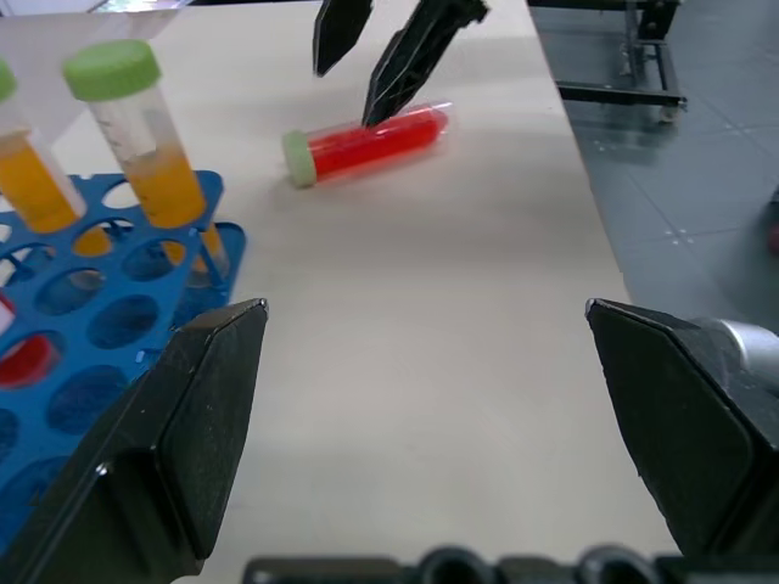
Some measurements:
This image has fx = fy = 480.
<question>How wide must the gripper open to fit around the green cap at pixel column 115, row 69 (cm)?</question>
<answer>Looks like 3.3 centimetres.</answer>
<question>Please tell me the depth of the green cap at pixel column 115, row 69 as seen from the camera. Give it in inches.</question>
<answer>Somewhere near 6.9 inches.</answer>
